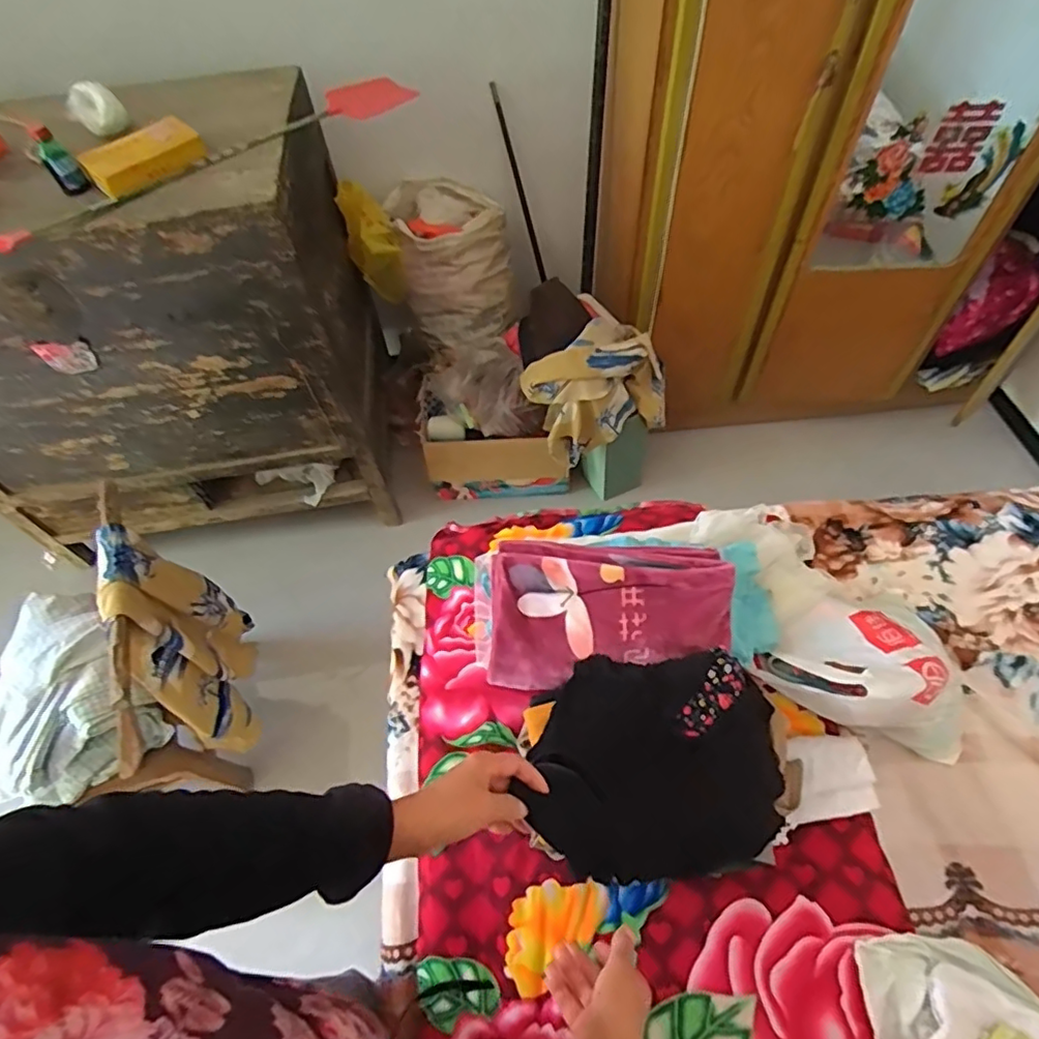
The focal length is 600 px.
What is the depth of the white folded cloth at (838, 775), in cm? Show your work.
Endpoints: (830, 736), (830, 820)
Actual span ≈ 11.7 cm
Span in the image = 820 - 736 = 84 px
Distance = focal length × actual span / span in the image = 600 × 11.7 / 84 = 83.6 cm
